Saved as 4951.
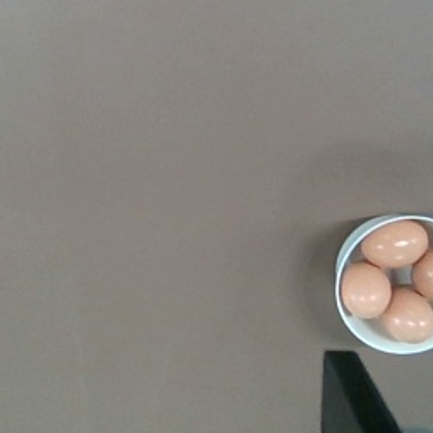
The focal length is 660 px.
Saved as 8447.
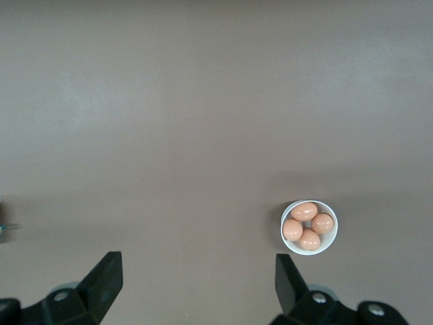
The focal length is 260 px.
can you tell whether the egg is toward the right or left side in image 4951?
right
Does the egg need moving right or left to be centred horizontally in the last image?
left
